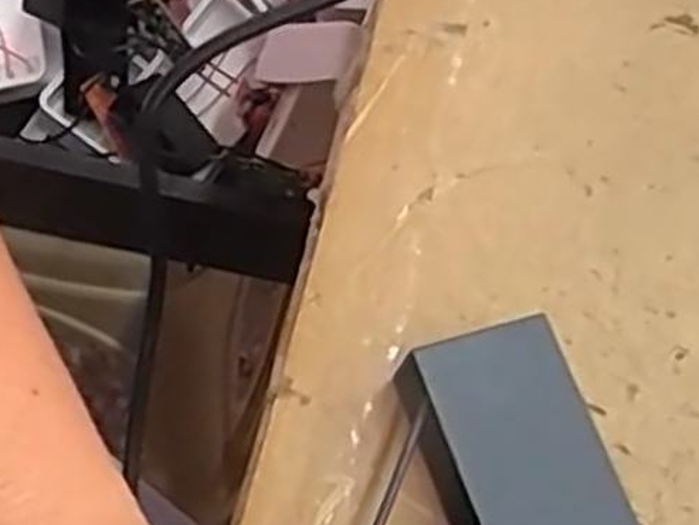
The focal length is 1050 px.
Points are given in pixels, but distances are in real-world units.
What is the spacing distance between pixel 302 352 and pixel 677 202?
9.4cm

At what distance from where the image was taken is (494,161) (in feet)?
0.788

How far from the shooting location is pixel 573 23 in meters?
0.262

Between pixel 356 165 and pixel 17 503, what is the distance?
0.367 ft

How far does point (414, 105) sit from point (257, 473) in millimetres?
93

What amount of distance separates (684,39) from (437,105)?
0.219 feet

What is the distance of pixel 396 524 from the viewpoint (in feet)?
0.671

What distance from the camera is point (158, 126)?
0.481m

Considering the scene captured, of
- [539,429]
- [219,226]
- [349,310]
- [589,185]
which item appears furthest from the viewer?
[219,226]

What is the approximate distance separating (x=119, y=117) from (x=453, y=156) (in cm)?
28.3

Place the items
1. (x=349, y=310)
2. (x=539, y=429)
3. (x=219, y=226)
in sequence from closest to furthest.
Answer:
1. (x=539, y=429)
2. (x=349, y=310)
3. (x=219, y=226)

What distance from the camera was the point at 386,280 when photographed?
223mm

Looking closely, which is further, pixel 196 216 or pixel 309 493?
pixel 196 216

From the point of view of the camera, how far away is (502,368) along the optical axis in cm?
20.1

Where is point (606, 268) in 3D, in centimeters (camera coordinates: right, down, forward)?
(5.6, 0.1, 23.3)

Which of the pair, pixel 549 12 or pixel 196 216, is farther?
pixel 196 216

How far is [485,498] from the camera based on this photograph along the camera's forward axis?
19.1cm

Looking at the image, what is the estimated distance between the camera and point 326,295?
22.0cm

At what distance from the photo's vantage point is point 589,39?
0.260m

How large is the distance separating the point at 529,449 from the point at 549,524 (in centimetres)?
1.4

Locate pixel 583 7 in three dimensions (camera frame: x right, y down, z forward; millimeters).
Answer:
(57, -62, 264)

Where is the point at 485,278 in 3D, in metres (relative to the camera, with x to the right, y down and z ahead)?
(0.029, 0.004, 0.227)

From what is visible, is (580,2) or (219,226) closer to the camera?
(580,2)
